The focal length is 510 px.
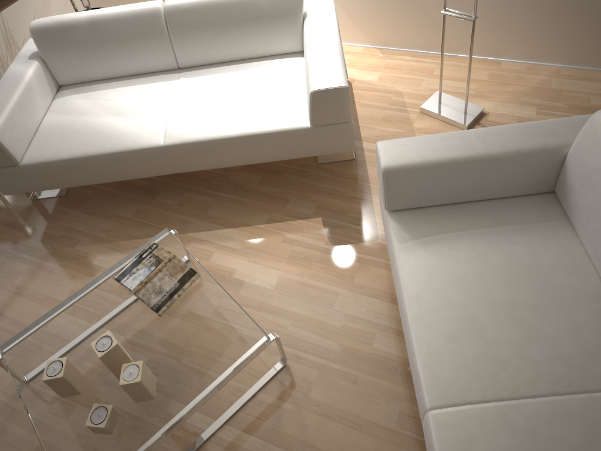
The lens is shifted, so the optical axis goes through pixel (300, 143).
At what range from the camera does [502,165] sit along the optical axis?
5.84 ft

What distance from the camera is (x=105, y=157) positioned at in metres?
2.41

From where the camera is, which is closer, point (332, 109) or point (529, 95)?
point (332, 109)

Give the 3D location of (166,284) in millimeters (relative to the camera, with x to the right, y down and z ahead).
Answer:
(-497, 526, 1915)

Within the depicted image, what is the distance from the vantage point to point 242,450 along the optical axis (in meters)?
1.73

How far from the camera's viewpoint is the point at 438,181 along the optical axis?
181cm

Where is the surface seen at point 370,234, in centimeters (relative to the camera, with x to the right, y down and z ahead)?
(31, 41, 231)

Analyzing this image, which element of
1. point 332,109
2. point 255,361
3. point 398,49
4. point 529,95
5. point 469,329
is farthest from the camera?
point 398,49

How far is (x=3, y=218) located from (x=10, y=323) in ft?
2.26

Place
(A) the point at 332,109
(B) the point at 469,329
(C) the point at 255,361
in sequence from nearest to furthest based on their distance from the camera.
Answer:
(B) the point at 469,329
(C) the point at 255,361
(A) the point at 332,109

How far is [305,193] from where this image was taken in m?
2.54

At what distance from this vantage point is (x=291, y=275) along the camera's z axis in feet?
7.25

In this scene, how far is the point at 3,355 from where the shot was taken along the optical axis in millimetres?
1845

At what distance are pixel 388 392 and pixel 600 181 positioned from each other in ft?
3.28

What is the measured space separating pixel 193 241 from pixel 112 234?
43cm

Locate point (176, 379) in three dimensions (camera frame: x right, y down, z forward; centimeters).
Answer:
(-41, 78, 169)

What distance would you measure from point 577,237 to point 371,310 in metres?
0.80

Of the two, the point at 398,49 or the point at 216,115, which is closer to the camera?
the point at 216,115

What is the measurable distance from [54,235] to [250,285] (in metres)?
1.10

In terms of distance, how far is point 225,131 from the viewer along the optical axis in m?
2.38

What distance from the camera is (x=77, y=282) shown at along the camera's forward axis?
2347 millimetres

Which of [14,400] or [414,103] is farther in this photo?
[414,103]

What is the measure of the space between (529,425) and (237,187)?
168 centimetres
